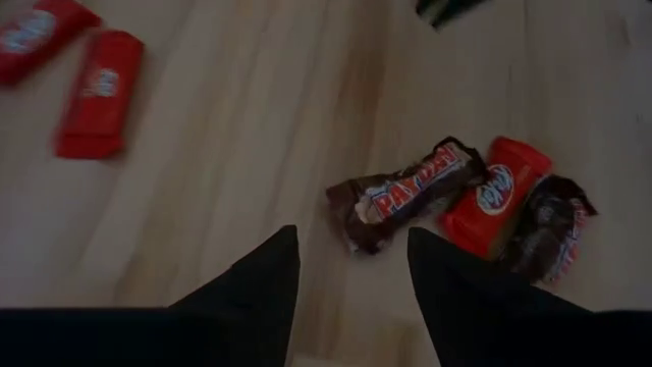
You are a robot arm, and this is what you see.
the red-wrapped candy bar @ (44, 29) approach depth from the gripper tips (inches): 5
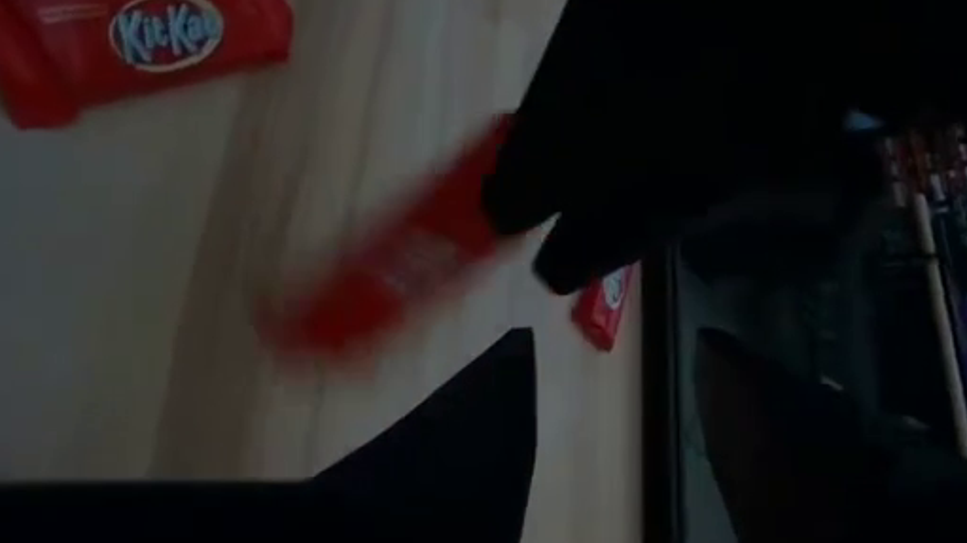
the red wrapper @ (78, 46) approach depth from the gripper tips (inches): 3
